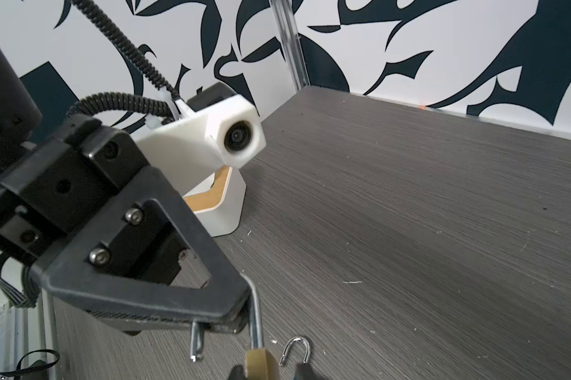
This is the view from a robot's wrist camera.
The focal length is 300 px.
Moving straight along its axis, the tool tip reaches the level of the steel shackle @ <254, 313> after 0.02 m.
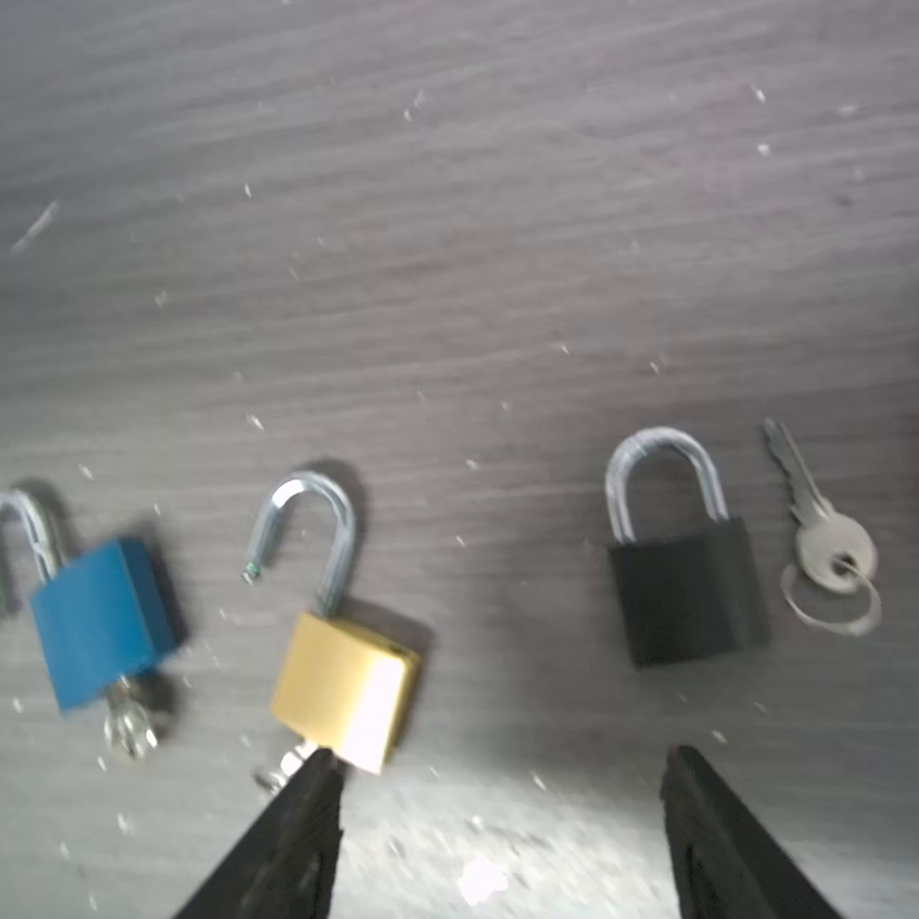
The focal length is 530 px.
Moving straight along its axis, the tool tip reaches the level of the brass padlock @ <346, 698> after 0.03 m.
